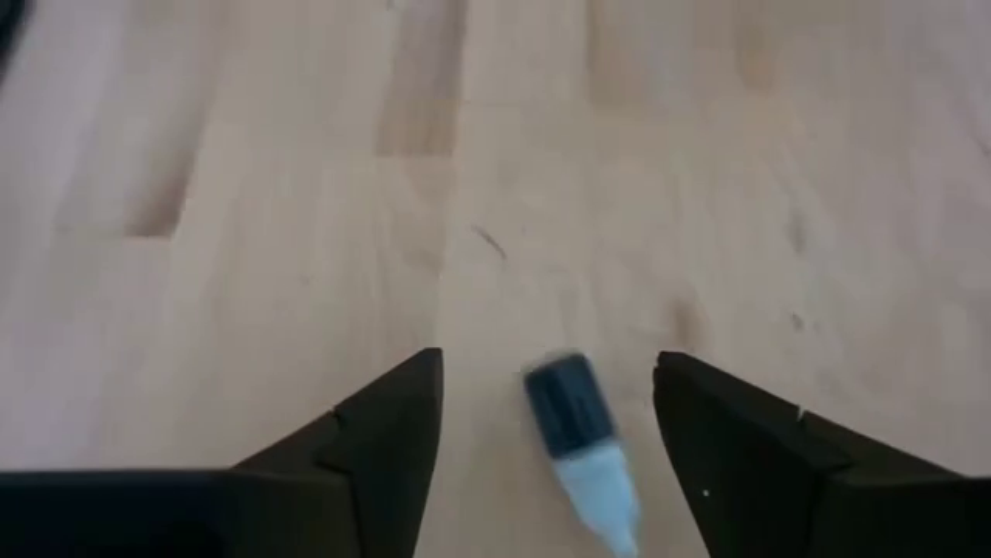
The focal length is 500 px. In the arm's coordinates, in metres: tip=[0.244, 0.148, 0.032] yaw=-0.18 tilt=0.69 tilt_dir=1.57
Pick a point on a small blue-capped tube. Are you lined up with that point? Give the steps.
Small blue-capped tube: at (576, 450)
Going straight down, the gripper lands at: (552, 381)
Offset right in the picture ≈ 0.005 m
Offset up in the picture ≈ -0.017 m
Picture right, in the arm's axes = (cos(yaw), sin(yaw)) = (cos(-0.18), sin(-0.18)) = (0.984, -0.179)
Picture up, in the arm's axes = (-sin(yaw), cos(yaw)) = (0.179, 0.984)
Move = offset right × picture right + offset up × picture up = 0.005 × (0.984, -0.179) + (-0.017) × (0.179, 0.984) = (0.002, -0.018) m
New position = tip + move = (0.244, 0.148) + (0.002, -0.018) = (0.246, 0.130) m
Length of the move = √(0.002² + (-0.018)²) = 0.018 m
Lined up (within 0.02 m)? 0.018 < 0.02, so yes
